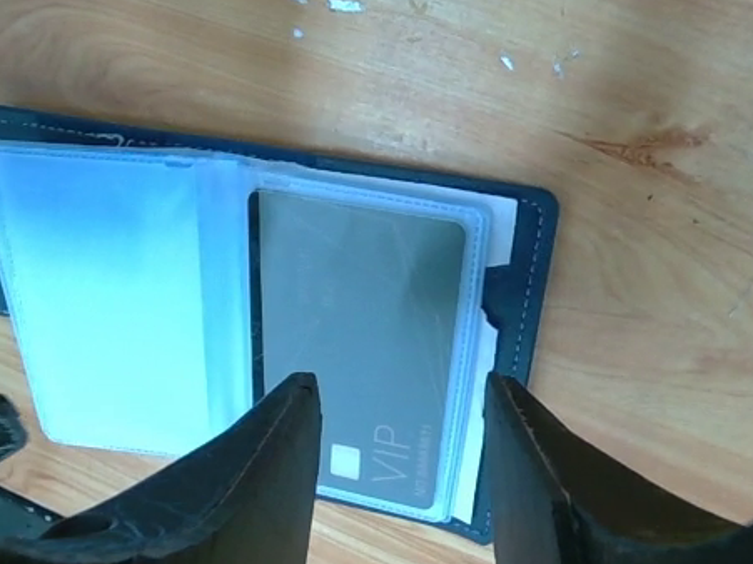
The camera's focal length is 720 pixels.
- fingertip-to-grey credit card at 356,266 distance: 4 cm
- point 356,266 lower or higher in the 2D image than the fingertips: higher
